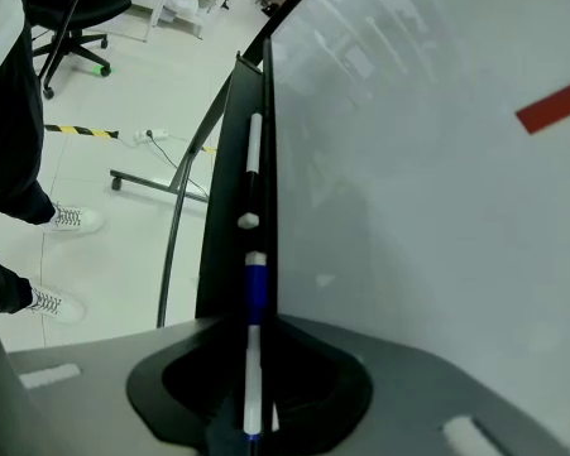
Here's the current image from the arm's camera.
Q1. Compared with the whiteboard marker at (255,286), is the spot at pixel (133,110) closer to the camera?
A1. No

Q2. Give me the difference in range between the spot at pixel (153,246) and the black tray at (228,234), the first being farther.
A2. 60.3 cm

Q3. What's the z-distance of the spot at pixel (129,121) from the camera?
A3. 71.8 cm

